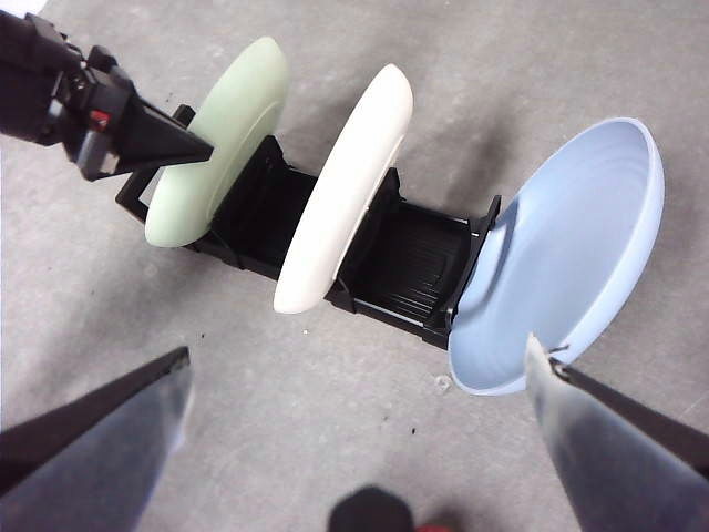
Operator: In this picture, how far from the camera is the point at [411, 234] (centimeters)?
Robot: 46.0 centimeters
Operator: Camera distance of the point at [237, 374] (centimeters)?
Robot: 44.5 centimeters
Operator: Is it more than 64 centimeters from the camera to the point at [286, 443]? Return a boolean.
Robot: false
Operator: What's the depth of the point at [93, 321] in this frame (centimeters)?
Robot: 50.5 centimeters
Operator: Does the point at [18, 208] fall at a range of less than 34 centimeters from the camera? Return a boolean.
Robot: false
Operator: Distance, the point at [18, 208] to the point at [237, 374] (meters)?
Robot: 0.376 meters
